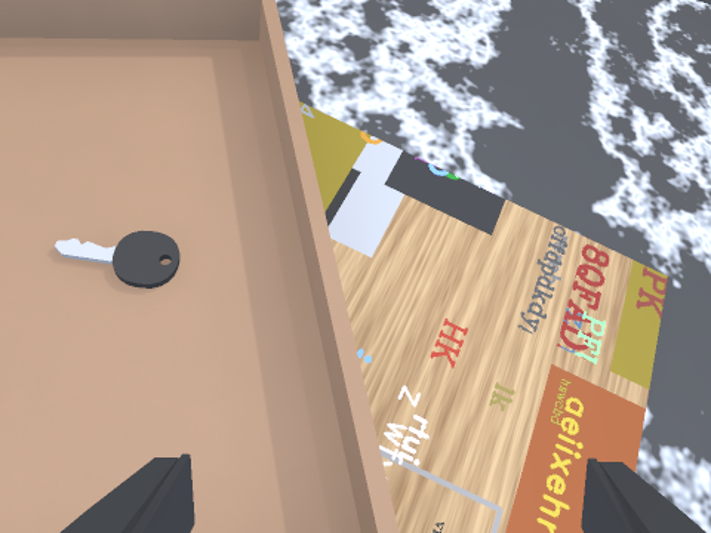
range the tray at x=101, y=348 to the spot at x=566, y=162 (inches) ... 8
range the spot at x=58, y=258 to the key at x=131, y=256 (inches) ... 1
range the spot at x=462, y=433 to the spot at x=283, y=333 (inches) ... 3
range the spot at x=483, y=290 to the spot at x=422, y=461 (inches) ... 3
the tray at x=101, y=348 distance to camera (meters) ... 0.20
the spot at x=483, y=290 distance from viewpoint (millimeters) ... 235
